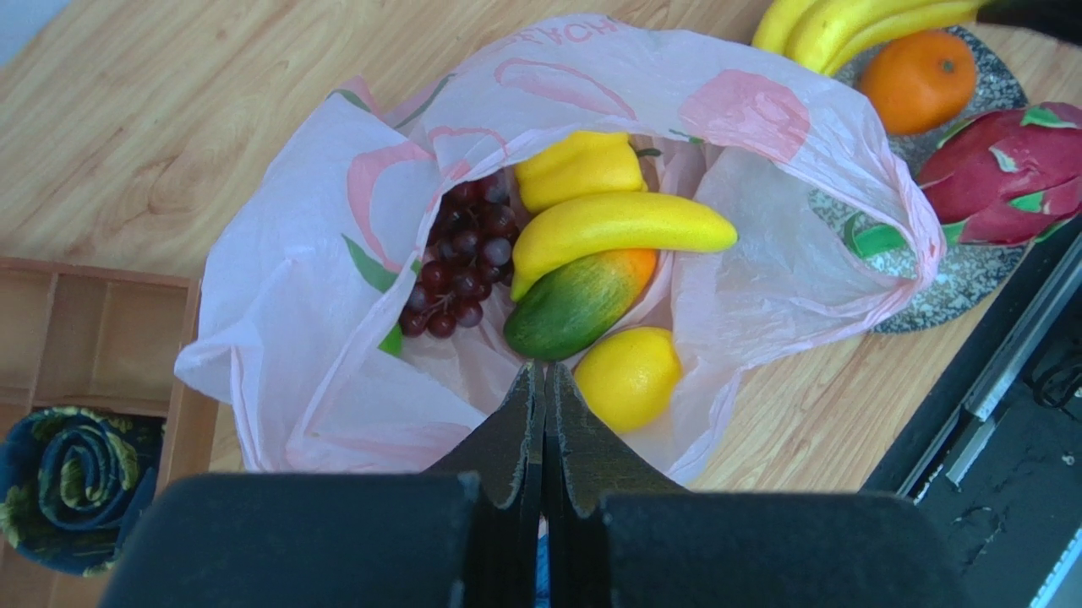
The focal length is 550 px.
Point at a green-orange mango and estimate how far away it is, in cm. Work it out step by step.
Pixel: (578, 304)
Edge pixels: (517, 352), (641, 249)
Size in pixels = √((641 − 517)² + (352 − 249)²) = 161 px
True size ≈ 11.0 cm
Distance = focal length × true size / size in pixels = 550 × 11.0 / 161 = 37.6 cm
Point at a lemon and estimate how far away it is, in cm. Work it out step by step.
Pixel: (626, 376)
Edge pixels: (609, 336), (658, 416)
Size in pixels = √((658 − 609)² + (416 − 336)²) = 94 px
True size ≈ 6.2 cm
Distance = focal length × true size / size in pixels = 550 × 6.2 / 94 = 36.3 cm
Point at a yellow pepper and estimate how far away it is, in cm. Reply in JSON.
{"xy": [578, 165], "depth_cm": 36.1}
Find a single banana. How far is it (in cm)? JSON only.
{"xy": [623, 225], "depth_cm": 34.5}
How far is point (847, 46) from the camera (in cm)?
38.3
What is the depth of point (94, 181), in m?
0.400
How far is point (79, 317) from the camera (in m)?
0.369
